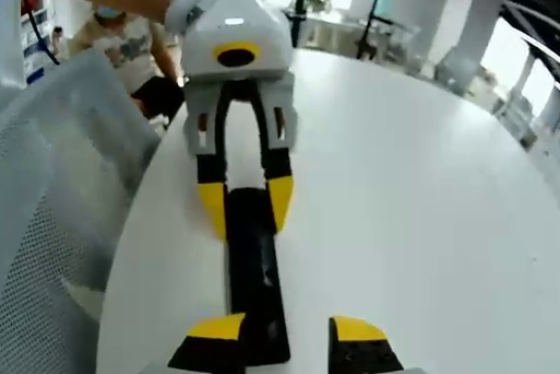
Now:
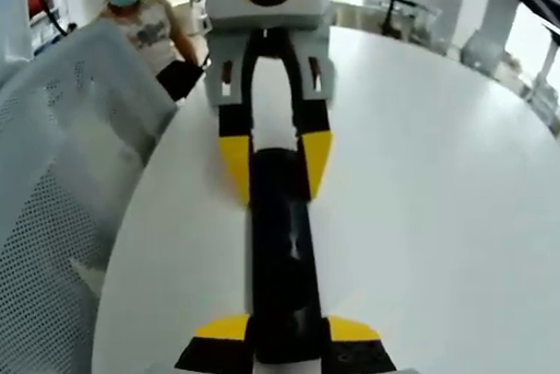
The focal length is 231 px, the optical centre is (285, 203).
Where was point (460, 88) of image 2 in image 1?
[429, 110]
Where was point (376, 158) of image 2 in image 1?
[339, 190]
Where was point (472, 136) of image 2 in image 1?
[436, 161]
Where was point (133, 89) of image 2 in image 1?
[119, 120]
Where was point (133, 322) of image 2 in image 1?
[130, 338]
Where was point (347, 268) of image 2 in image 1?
[310, 291]
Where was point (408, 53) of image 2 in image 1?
[381, 75]
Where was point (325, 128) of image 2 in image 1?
[288, 174]
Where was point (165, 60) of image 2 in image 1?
[145, 76]
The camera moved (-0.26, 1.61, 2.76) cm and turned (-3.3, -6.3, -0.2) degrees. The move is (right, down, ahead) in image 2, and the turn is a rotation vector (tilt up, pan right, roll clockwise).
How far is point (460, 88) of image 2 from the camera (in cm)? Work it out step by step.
Match in image 1: (429, 110)
Lens distortion: too large to triangulate
Estimated depth ≈ 35.0 cm
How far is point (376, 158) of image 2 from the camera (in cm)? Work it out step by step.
Match in image 1: (339, 190)
Lens distortion: too large to triangulate
Estimated depth ≈ 20.1 cm
